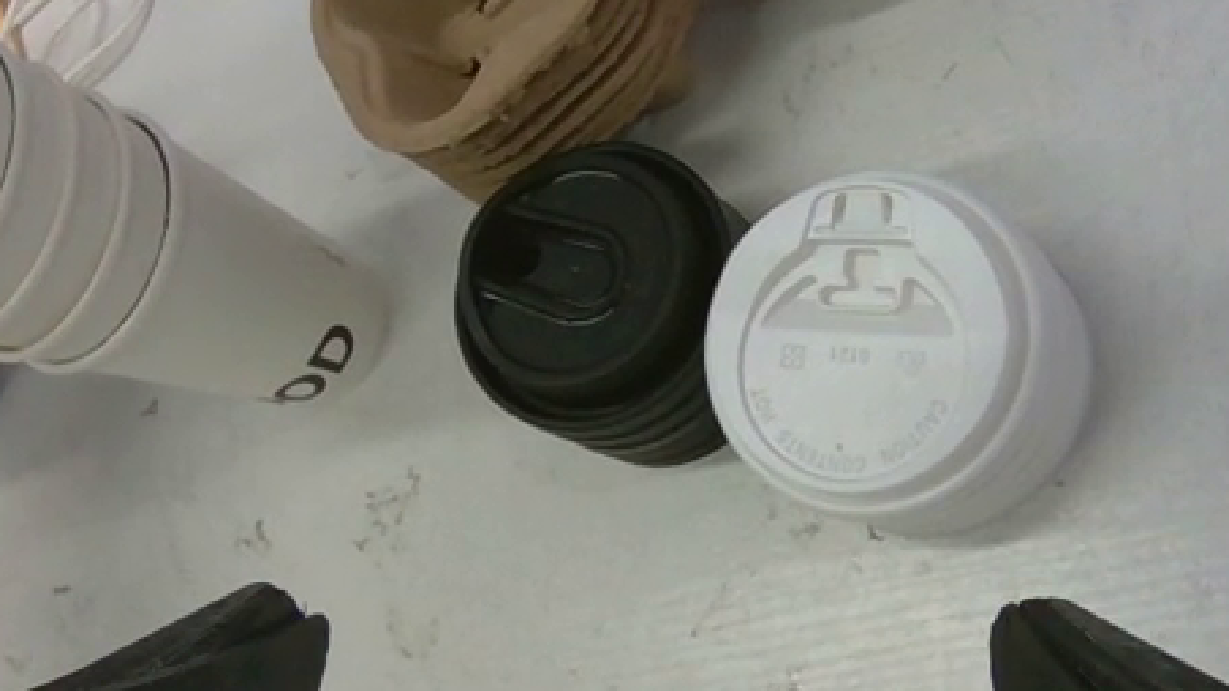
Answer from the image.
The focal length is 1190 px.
(1) Would moving the gripper leftward in the image take it from the white lid at (895, 325) toward the black lid at (607, 235)?
Solution: yes
(2) A vertical line starts at the photo's centre and slides sideways. To reach a side edge without ever crossing the white lid at (895, 325), which way should it slide, right or left?
Solution: left
